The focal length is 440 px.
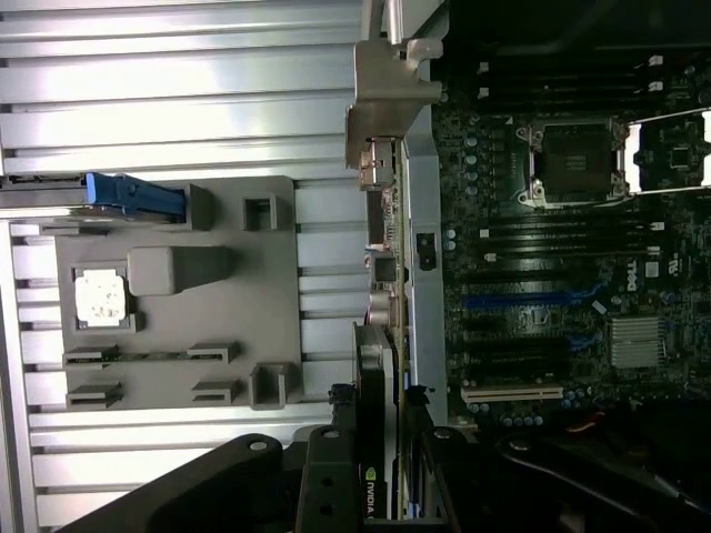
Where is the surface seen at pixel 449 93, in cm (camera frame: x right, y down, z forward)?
(8.1, -15.2, 37.1)

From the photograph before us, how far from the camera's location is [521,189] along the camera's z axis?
0.376 meters

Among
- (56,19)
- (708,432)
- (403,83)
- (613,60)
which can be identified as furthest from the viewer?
(56,19)

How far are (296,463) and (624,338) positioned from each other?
0.375m

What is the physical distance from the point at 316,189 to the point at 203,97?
131mm

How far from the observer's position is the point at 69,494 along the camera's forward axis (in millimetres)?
420

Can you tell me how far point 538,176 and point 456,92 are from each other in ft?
0.328

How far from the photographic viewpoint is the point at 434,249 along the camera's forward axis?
0.759ft

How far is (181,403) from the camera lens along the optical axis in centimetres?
40.5

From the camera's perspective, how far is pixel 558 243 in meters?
0.379

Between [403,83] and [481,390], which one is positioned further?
[481,390]

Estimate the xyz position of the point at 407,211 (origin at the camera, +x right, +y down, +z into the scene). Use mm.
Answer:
(28, -32, 235)

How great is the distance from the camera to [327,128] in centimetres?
39.3

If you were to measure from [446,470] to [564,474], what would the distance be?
2.4 cm

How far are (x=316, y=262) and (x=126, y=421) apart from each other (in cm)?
23.8

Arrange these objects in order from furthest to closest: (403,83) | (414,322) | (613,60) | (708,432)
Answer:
(613,60) → (708,432) → (414,322) → (403,83)

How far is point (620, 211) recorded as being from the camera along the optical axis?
37.7 centimetres

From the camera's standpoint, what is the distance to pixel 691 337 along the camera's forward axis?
386 mm

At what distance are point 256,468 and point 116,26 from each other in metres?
0.443

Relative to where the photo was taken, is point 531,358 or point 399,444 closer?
point 399,444

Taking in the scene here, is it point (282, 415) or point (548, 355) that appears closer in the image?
point (548, 355)

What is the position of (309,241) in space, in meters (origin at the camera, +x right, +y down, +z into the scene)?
(-0.041, -0.028, 0.401)

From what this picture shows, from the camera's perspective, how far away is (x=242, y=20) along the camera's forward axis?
388 mm
